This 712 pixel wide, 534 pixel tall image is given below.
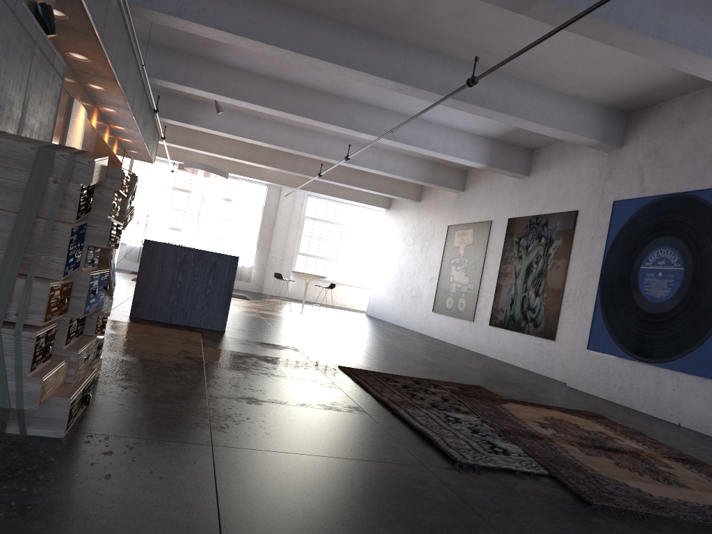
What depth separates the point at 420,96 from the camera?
811cm

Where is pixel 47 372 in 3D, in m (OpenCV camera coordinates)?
(-1.37, 0.38, 2.52)

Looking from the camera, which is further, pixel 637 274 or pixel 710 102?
pixel 637 274

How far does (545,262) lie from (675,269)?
323 cm

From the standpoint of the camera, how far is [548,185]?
10.8 metres

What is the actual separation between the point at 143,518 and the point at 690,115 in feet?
25.3

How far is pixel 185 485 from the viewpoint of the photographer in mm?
2358

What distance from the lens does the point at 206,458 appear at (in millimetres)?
2722

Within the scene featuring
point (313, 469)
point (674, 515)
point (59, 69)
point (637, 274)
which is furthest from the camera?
point (637, 274)

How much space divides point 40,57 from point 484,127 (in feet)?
25.6

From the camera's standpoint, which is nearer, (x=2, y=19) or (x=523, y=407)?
(x=2, y=19)

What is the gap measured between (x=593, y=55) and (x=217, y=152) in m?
10.7

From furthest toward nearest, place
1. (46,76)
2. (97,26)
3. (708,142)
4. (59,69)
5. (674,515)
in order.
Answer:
(708,142)
(97,26)
(59,69)
(46,76)
(674,515)

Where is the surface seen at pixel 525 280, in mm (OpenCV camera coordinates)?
(2548, 2, 10966)

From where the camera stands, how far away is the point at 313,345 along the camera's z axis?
8.07 m

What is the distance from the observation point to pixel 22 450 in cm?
240

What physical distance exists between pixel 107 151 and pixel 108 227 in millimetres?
9071

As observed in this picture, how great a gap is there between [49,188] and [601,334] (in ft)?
24.0

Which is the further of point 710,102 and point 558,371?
point 558,371

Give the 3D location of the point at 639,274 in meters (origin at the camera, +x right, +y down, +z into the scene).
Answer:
(3.29, -0.07, 7.87)

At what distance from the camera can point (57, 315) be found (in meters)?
2.71

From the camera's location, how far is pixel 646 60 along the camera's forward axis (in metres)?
6.96

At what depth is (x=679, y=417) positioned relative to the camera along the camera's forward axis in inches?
270
